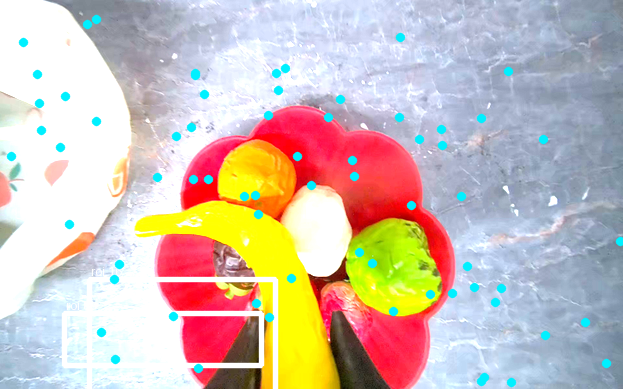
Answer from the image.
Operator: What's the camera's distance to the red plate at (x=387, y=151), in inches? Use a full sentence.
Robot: Looking through the camera, the red plate at (x=387, y=151) is about 8 inches away.
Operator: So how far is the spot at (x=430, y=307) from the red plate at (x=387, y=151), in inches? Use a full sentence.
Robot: distance from the spot at (x=430, y=307) to the red plate at (x=387, y=151) is roughly 5 inches
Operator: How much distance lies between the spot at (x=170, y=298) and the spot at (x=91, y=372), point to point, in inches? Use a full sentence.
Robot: The spot at (x=91, y=372) lies at a distance from the spot at (x=170, y=298) of about 7 inches.
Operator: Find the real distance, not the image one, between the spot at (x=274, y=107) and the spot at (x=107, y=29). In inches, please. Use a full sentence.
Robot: The spot at (x=274, y=107) and the spot at (x=107, y=29) are 9 inches apart.
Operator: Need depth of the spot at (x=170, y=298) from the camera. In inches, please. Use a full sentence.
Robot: The estimated depth of the spot at (x=170, y=298) from the camera is 8 inches.
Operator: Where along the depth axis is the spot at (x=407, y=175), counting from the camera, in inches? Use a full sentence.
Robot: From the look of it, the spot at (x=407, y=175) is 8 inches from the camera.
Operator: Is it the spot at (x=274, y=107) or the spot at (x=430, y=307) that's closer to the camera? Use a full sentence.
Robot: Comparing the spot at (x=274, y=107) and the spot at (x=430, y=307), the smaller distance from the camera belongs to the spot at (x=430, y=307).
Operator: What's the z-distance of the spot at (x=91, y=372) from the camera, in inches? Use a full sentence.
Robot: From the lens, the spot at (x=91, y=372) is about 10 inches away.
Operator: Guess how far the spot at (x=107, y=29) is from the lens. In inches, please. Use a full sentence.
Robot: From the viewpoint of this photo, the spot at (x=107, y=29) is 11 inches away.
